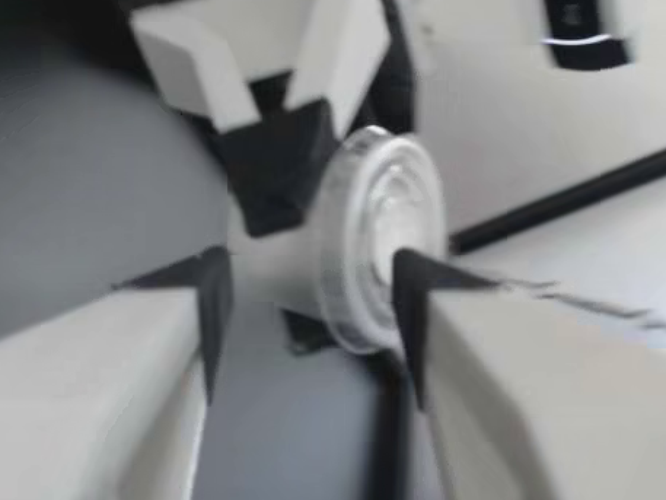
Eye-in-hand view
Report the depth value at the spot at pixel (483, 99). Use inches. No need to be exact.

~34 inches

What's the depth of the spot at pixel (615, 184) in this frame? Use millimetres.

~774 millimetres

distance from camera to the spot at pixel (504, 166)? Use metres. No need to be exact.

~0.84 metres

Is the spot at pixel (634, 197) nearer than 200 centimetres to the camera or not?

Yes

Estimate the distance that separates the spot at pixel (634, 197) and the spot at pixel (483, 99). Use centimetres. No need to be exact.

~18 centimetres

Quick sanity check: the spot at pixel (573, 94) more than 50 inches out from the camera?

No

